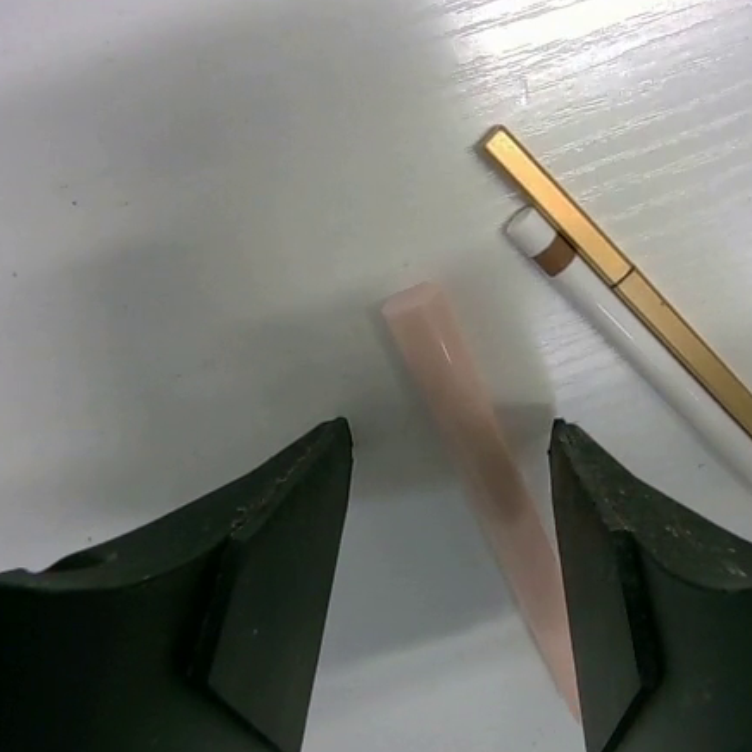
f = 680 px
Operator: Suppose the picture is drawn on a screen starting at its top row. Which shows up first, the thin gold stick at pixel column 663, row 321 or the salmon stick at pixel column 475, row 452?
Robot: the thin gold stick
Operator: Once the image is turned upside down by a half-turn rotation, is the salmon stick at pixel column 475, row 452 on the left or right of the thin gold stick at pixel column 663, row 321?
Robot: right
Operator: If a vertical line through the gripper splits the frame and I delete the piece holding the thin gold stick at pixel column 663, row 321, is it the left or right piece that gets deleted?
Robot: right
